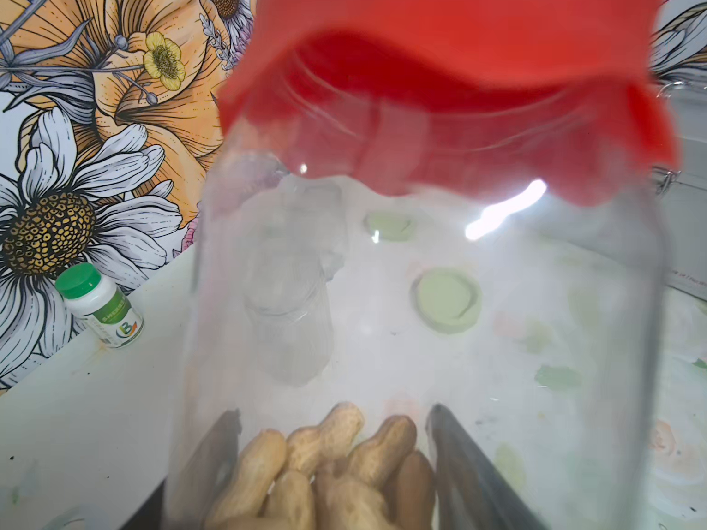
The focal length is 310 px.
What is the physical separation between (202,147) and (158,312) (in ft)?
0.83

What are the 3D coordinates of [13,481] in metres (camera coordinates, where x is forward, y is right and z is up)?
(0.293, -0.335, -0.200)

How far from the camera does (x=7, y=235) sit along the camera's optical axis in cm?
32.1

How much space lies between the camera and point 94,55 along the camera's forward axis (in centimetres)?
33.8

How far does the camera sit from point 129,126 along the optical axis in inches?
15.43

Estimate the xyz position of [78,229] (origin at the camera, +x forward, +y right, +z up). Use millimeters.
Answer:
(378, -355, 44)

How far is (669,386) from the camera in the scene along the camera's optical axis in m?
0.34

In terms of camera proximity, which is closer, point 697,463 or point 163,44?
point 697,463

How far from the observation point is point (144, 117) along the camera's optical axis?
0.40 m

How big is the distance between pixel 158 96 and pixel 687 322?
71.5cm

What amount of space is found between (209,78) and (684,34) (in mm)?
666

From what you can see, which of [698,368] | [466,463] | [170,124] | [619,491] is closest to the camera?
[466,463]

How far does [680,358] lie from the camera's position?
35.6 centimetres

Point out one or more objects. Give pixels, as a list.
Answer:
- moldy peanuts [334,465]
- clear jar [430,273]

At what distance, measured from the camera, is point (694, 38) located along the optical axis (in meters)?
0.42

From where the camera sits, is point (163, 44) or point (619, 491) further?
point (163, 44)

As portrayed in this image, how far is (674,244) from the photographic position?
38.8 centimetres

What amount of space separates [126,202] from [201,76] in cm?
21.2
